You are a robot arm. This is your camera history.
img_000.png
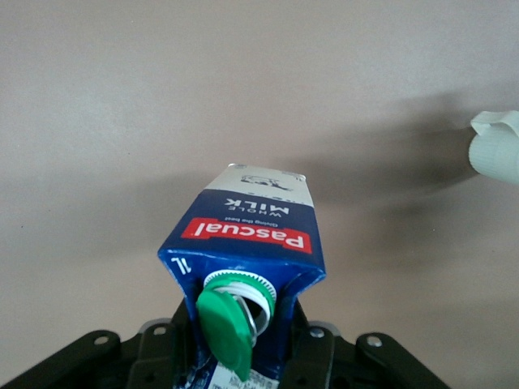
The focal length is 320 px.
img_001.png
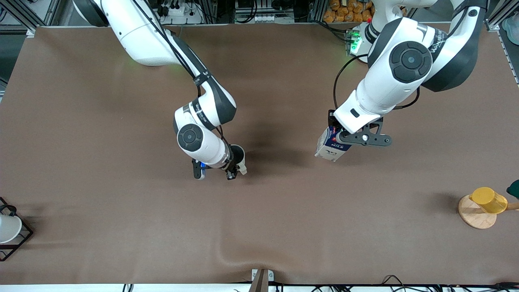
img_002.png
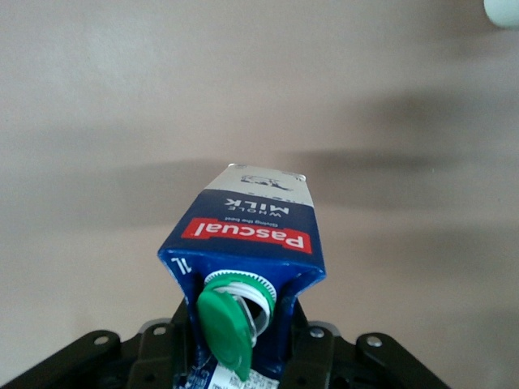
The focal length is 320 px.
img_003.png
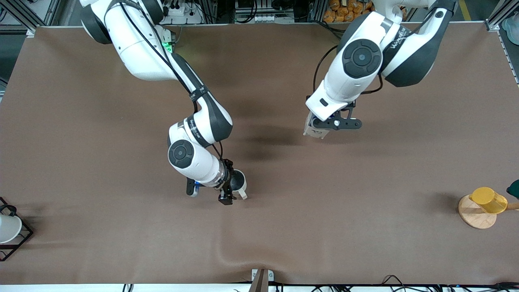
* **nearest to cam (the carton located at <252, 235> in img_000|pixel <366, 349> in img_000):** Pixel <366, 349> in img_000
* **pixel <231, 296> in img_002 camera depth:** 11.1 cm
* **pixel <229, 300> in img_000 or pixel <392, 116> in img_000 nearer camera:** Pixel <229, 300> in img_000
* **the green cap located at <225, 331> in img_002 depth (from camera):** 11.1 cm
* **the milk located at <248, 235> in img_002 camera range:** 12.7 cm
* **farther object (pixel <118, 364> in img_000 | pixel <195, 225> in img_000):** Pixel <195, 225> in img_000
